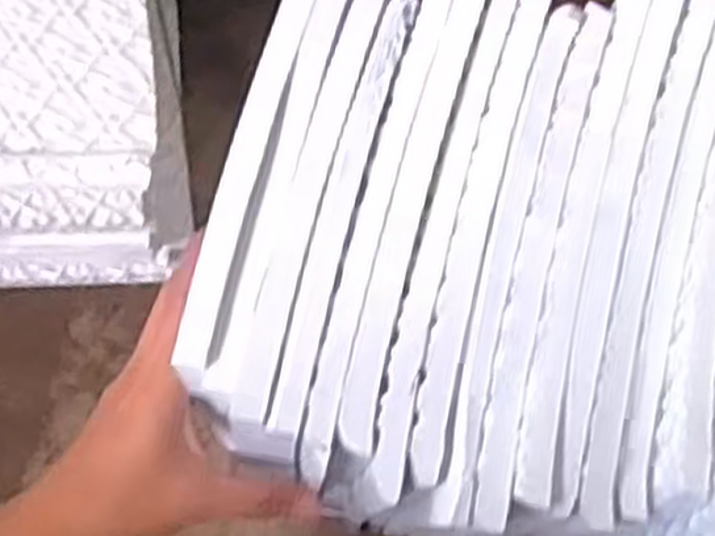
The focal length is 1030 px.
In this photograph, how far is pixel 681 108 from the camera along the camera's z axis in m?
0.388

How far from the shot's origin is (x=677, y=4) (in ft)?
1.303

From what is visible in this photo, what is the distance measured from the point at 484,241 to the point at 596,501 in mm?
95

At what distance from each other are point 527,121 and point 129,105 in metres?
0.157

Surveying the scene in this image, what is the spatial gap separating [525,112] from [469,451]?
12.6cm

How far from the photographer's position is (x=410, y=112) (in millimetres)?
381

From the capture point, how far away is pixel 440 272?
1.200 ft

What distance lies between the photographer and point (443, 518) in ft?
1.129

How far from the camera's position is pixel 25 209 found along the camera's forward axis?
0.485 metres

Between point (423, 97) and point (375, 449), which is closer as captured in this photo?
point (375, 449)

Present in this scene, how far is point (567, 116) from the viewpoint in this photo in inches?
15.10

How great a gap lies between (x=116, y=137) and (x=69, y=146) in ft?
0.062

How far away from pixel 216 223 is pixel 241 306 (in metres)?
0.031

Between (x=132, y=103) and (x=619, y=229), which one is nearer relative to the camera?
(x=619, y=229)

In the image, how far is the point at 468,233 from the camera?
0.370 metres

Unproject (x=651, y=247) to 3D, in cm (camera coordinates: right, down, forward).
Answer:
(10.3, -0.7, 37.0)

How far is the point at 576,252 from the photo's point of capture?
36.7cm

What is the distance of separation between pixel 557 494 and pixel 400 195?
0.115 metres

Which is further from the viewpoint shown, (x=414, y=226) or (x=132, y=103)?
(x=132, y=103)

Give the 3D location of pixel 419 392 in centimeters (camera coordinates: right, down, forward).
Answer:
(2.1, 4.2, 35.3)

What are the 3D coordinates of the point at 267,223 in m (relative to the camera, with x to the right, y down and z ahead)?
(-0.032, -0.016, 0.366)
